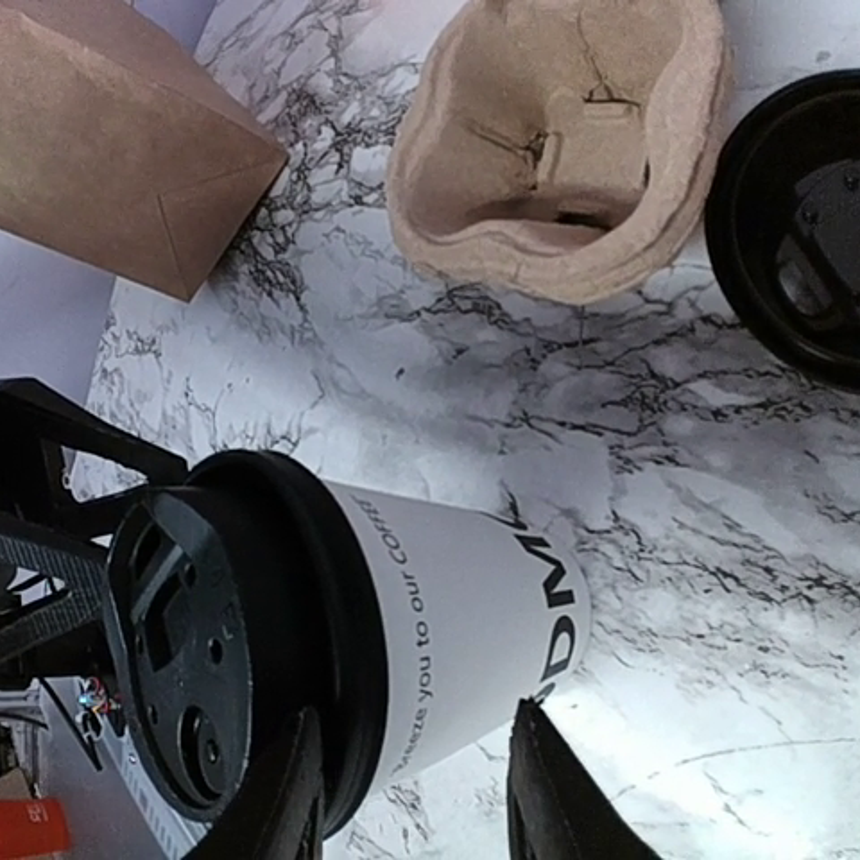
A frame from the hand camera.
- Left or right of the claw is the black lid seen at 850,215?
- Right
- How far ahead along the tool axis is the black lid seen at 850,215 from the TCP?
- 0.083 metres
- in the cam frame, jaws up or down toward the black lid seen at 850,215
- Up
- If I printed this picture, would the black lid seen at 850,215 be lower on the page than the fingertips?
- No
